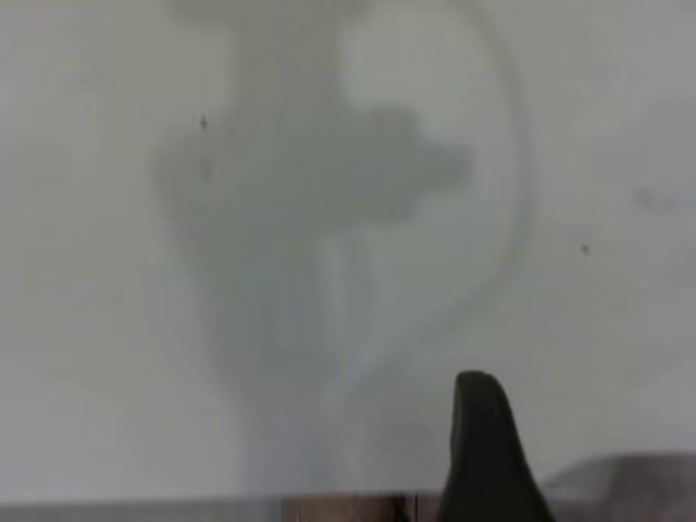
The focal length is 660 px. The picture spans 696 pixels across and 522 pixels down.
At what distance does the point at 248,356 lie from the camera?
384 millimetres

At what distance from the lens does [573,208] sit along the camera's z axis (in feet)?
1.193

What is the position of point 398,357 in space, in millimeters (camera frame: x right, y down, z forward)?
(25, 52, 389)

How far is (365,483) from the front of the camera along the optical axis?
0.417 meters

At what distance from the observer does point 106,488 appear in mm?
408

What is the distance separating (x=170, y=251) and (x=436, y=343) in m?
0.158

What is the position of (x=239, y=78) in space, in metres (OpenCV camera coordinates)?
(-0.057, -0.094, 0.331)

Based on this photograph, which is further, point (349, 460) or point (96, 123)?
point (349, 460)

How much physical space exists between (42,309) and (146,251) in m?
0.067

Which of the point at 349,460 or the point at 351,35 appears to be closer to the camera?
the point at 351,35

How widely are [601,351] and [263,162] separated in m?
0.224

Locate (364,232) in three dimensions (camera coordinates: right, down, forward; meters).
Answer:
(0.005, -0.020, 0.362)

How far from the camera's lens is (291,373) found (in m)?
0.389

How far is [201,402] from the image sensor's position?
0.392 m

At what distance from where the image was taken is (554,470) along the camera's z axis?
16.58 inches

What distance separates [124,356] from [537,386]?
0.241m

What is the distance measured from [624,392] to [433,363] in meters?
0.118

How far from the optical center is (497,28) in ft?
1.080

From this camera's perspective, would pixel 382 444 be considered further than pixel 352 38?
Yes

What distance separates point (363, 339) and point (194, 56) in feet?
0.580

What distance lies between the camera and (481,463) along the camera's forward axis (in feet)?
0.307
